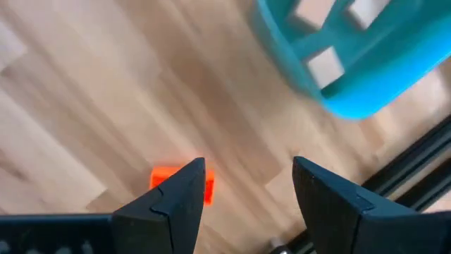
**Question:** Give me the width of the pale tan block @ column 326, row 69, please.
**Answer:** 2.9 centimeters.

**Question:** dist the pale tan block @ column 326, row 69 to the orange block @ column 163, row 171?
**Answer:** 19.7 centimeters.

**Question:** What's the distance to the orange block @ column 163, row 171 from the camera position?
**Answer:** 24.1 centimeters.

